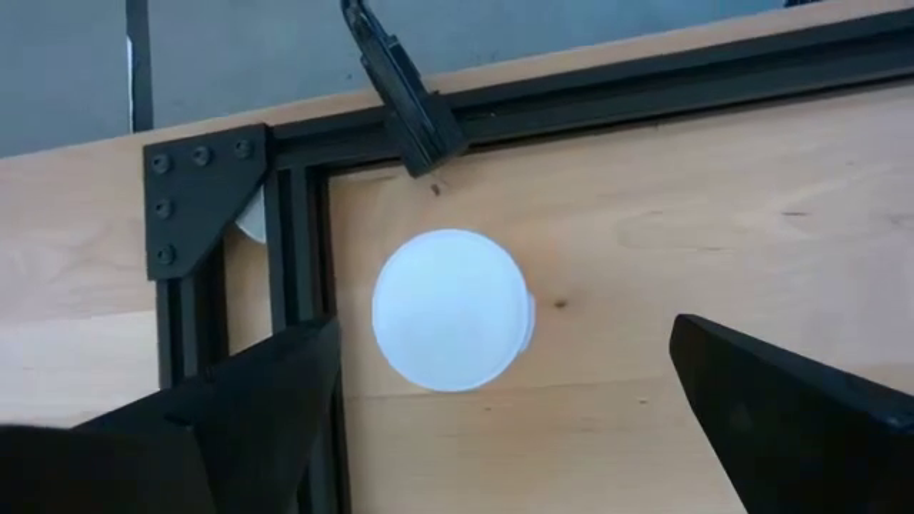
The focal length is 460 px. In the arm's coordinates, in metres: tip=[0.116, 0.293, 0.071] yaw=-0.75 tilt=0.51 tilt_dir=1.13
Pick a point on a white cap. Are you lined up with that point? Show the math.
White cap: at (450, 310)
Where the gripper would land: (508, 340)
Offset right in the picture ≈ -0.015 m
Offset up in the picture ≈ 0.008 m
Picture right, in the arm's axes = (cos(yaw), sin(yaw)) = (cos(-0.75), sin(-0.75)) = (0.732, -0.682)
Picture up, in the arm's axes = (-sin(yaw), cos(yaw)) = (0.682, 0.732)
Move = offset right × picture right + offset up × picture up = -0.015 × (0.732, -0.682) + 0.008 × (0.682, 0.732) = (-0.006, 0.016) m
Goal = tip + move = (0.116, 0.293) + (-0.006, 0.016) = (0.110, 0.309) m
Distance to move = √((-0.006)² + 0.016²) = 0.017 m
Lined up (within 0.02 m)? 0.017 < 0.02, so yes
